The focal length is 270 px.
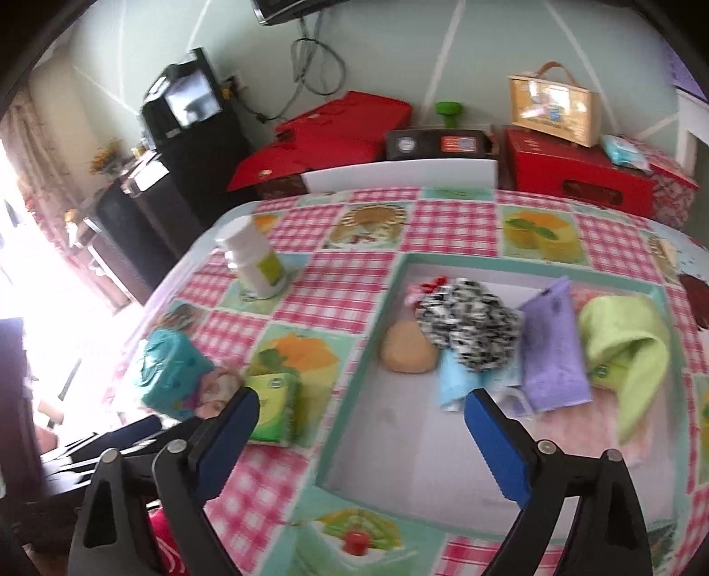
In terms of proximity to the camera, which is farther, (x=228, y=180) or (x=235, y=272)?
(x=228, y=180)

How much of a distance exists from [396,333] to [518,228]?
23.0cm

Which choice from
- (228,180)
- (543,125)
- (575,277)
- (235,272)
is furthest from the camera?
(228,180)

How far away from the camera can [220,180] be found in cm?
71.3

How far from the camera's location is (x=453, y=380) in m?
0.186

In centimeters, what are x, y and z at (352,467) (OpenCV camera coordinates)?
(-0.6, 11.7, 18.3)

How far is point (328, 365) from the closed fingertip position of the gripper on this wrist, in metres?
0.128

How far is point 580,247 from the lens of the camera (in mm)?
252

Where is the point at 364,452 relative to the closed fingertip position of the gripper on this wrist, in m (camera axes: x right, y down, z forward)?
(0.003, 0.070, 0.059)

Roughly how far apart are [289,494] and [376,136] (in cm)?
57.1

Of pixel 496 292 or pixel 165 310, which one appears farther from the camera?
pixel 165 310

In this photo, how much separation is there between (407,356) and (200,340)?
287mm

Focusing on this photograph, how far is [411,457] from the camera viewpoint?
176 millimetres

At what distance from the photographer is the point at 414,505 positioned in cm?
15.3

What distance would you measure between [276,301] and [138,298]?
880 millimetres

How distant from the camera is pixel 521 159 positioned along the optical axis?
1.238 feet

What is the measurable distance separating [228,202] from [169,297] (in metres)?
0.472

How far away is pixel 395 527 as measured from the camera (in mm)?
146

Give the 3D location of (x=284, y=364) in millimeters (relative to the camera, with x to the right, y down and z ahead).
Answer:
(-77, 54, 269)

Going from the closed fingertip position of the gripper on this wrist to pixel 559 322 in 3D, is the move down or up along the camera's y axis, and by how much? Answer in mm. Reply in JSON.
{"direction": "up", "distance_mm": 29}

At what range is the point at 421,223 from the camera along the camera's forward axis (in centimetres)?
35.8

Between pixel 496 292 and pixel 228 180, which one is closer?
pixel 496 292

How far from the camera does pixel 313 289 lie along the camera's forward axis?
33.1 cm

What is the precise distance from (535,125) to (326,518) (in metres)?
0.754

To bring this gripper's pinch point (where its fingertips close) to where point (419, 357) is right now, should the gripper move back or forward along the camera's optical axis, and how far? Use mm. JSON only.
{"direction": "forward", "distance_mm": 82}

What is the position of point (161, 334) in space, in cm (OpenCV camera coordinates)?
(-20.1, 2.2, 22.4)

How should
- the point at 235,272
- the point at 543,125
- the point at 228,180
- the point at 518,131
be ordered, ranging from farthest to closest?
the point at 228,180 → the point at 518,131 → the point at 543,125 → the point at 235,272
